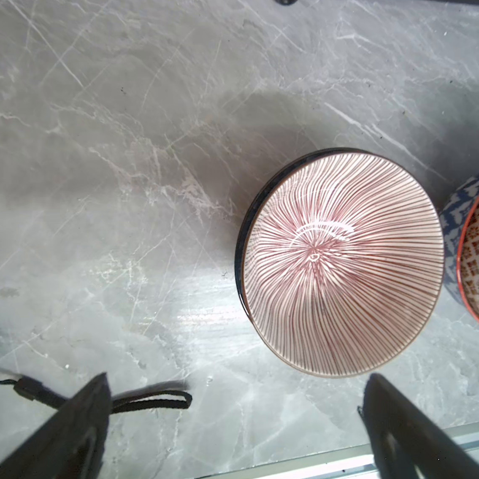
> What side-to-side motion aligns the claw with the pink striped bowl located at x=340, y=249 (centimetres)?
Measured sideways from the fingers, the position of the pink striped bowl located at x=340, y=249 is 7.2cm to the right.
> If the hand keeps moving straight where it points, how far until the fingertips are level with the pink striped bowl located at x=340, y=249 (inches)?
In the gripper's forward direction, the gap from the tips to the pink striped bowl located at x=340, y=249 measures 4.2in.
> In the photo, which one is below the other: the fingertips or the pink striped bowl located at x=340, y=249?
The fingertips appear below the pink striped bowl located at x=340, y=249 in the photo.
